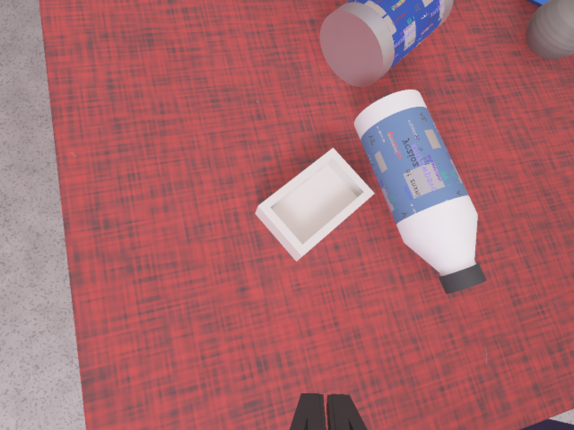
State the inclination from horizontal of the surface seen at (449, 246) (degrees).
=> 41
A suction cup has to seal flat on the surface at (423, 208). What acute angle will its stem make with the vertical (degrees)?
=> 43
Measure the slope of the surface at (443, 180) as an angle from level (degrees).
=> 1
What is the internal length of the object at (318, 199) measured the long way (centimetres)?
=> 6.6
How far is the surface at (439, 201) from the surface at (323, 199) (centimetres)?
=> 8.6
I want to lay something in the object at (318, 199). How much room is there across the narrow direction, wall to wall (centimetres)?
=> 3.6
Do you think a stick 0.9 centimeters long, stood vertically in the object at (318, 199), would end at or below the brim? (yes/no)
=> yes
